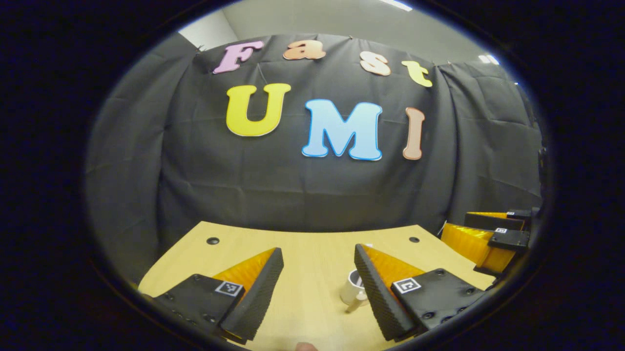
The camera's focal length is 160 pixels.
**Question:** What's the camera depth reading for the point at column 240, row 149?
**Answer:** Estimated at 63.7 centimetres.

**Question:** Determine whether the point at column 385, row 206 is positioned farther from the camera than the point at column 271, row 112. (yes/no)
**Answer:** Yes.

**Question:** The point at column 407, row 102 and the point at column 226, row 217: distance?
**Answer:** My estimate is 121.0 centimetres.

**Question:** Tell me whether the point at column 291, row 93 is closer to the camera than the point at column 226, row 217. (yes/no)
**Answer:** Yes.

